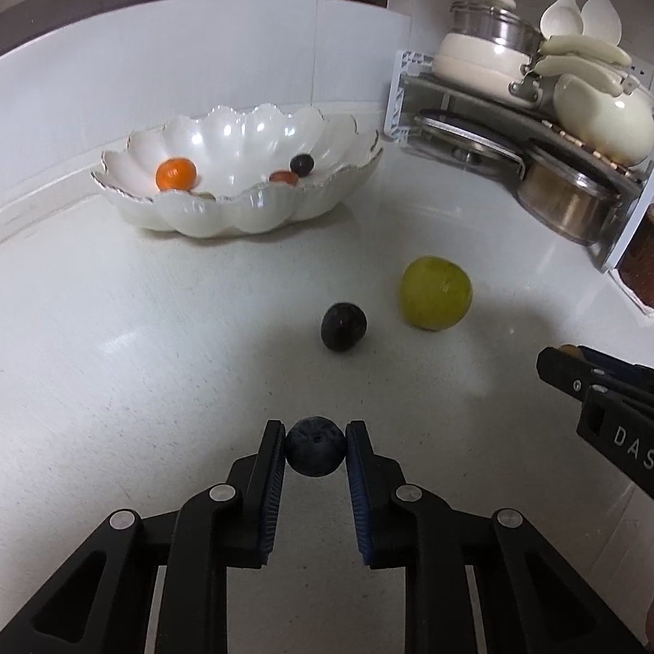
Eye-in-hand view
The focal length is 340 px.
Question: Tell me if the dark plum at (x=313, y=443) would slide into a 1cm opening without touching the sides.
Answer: No.

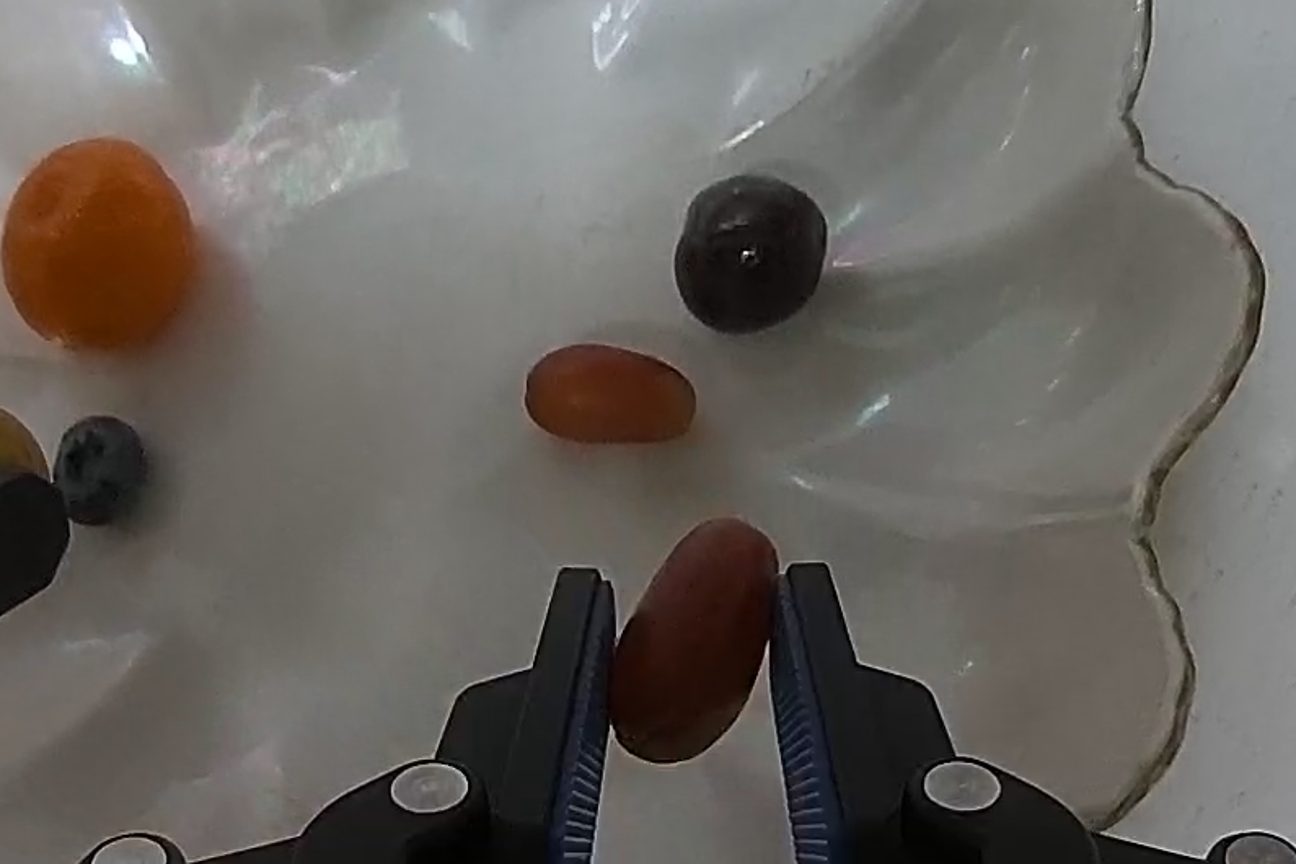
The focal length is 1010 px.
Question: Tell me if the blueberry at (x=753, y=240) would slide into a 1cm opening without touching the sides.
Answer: No.

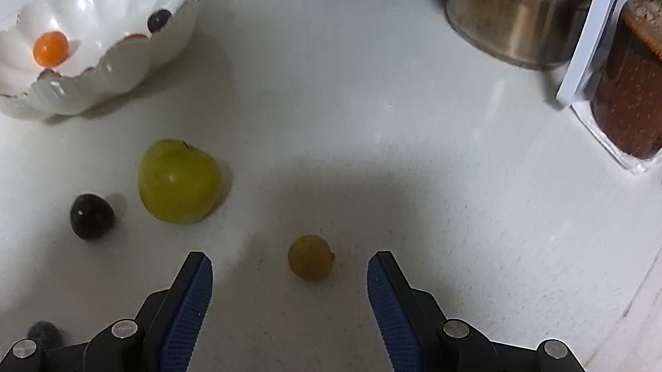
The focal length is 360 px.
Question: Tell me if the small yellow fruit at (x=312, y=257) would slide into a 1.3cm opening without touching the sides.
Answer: No.

